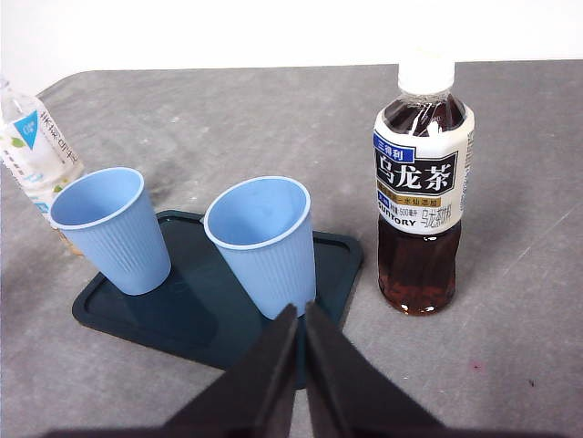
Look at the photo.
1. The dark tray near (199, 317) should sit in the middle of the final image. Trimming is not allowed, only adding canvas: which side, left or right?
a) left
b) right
a)
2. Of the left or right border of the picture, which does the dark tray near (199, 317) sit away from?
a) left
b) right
b)
